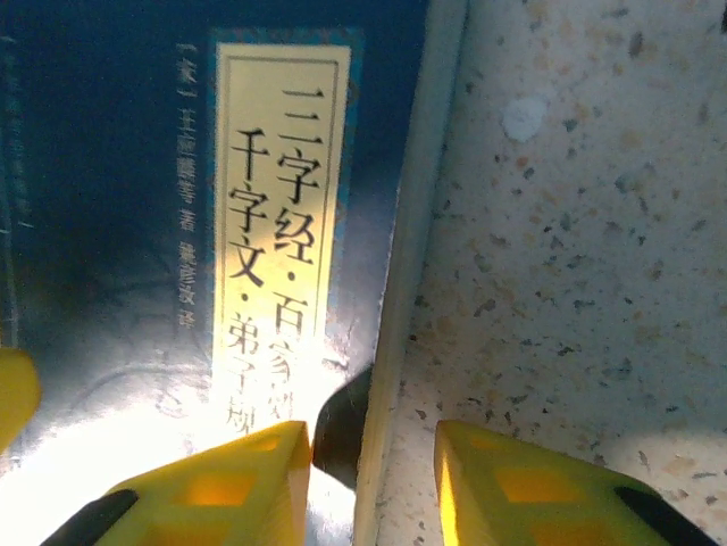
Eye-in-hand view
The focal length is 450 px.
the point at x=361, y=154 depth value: 80 mm.
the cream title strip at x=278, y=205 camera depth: 89 mm.
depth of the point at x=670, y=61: 71 mm.
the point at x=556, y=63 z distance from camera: 77 mm.
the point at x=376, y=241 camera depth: 84 mm.
